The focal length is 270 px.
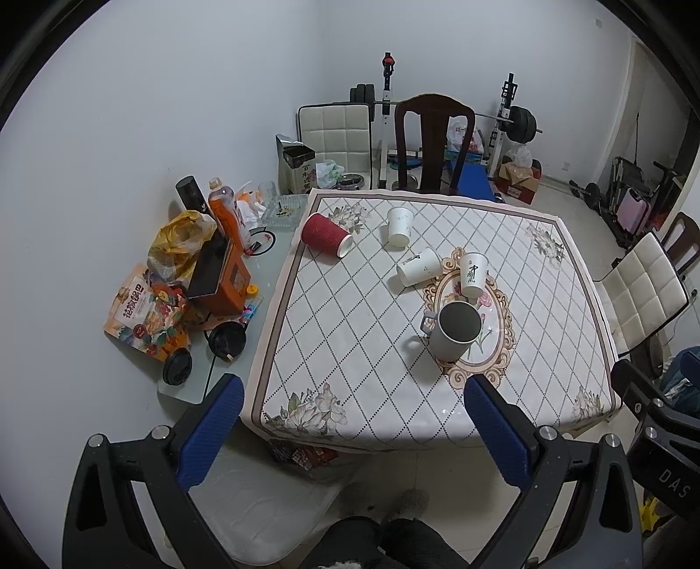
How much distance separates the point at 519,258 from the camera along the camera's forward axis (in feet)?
2.098

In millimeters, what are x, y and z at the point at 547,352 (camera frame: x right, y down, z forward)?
(443, 127, 483)

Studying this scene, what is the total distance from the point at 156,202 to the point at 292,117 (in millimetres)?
1033

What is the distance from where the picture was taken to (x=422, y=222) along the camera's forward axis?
0.725 metres

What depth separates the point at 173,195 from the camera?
52.2 centimetres

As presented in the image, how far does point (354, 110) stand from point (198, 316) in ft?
4.174

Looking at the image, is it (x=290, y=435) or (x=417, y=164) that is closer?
(x=290, y=435)

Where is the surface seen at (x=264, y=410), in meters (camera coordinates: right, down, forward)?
(-0.165, 0.216, 0.457)

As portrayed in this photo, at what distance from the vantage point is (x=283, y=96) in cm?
101.3

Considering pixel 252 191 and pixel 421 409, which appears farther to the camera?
pixel 252 191

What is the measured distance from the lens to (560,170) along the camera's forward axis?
2.025 meters

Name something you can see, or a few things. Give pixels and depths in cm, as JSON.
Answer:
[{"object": "red paper cup", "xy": [325, 235], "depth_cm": 62.0}, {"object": "grey mug", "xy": [456, 330], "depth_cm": 45.9}, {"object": "dark wooden chair", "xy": [432, 143], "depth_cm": 116.7}, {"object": "low side table", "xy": [265, 273], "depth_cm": 65.2}, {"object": "patterned table", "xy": [351, 350], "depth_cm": 52.3}]

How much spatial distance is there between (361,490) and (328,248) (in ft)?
3.099

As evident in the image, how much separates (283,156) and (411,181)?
1.020m

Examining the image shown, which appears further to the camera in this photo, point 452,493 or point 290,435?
point 452,493

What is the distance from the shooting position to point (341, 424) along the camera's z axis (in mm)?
440

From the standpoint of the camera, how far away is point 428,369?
1.613ft

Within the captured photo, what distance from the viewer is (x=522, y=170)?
175.4 cm
